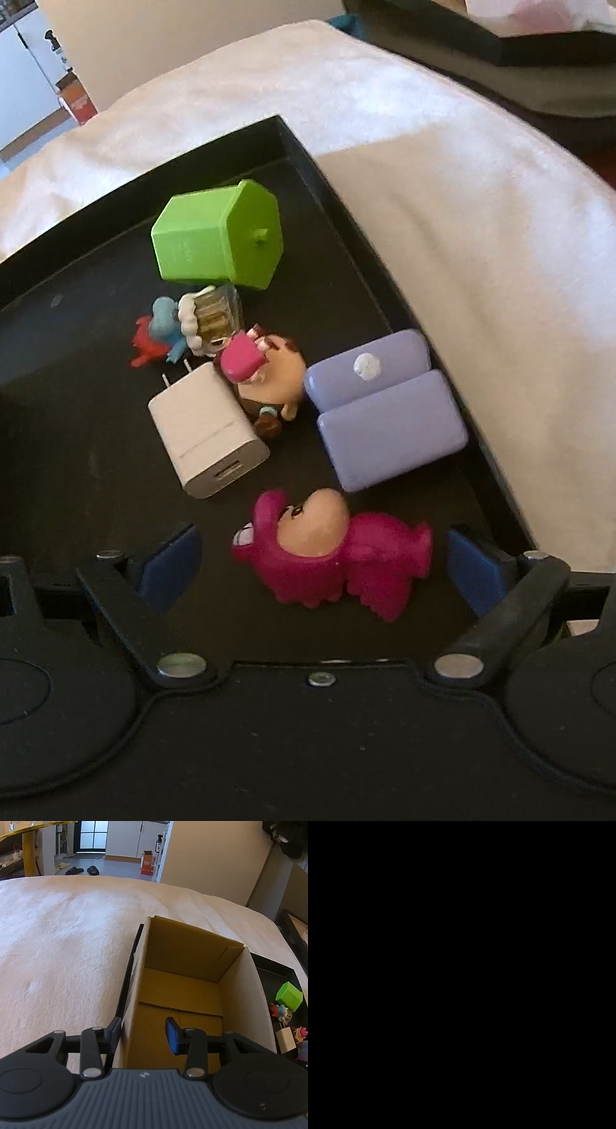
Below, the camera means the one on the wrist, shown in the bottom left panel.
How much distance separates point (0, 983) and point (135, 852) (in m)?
2.70

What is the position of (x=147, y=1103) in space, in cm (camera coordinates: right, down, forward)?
(-0.1, 4.0, 4.4)

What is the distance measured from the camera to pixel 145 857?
1.80 meters

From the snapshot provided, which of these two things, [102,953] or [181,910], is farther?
[181,910]

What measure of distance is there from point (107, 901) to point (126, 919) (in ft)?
0.37

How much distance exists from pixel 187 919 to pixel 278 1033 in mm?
364

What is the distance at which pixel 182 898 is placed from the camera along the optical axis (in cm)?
55.3

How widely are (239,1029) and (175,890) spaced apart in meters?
0.54

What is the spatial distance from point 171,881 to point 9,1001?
157.3 cm

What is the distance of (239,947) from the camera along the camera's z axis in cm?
23.7

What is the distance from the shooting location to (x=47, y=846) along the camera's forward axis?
112.3cm

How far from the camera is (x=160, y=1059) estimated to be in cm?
19.9

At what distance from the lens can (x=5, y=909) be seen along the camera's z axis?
368 mm

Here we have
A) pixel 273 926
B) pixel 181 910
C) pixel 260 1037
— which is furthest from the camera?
pixel 273 926

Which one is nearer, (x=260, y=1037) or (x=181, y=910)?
(x=260, y=1037)

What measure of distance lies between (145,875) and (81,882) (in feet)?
5.53

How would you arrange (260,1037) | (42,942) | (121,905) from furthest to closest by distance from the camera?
(121,905), (42,942), (260,1037)

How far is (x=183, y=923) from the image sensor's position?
0.22 metres

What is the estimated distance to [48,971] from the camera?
0.847 feet

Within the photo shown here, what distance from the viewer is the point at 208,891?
1499 millimetres

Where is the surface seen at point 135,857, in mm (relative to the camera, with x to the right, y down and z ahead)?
(-256, -1781, 2248)

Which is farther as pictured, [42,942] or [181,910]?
[181,910]

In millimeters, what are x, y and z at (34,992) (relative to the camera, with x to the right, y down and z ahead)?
(-186, 26, 227)
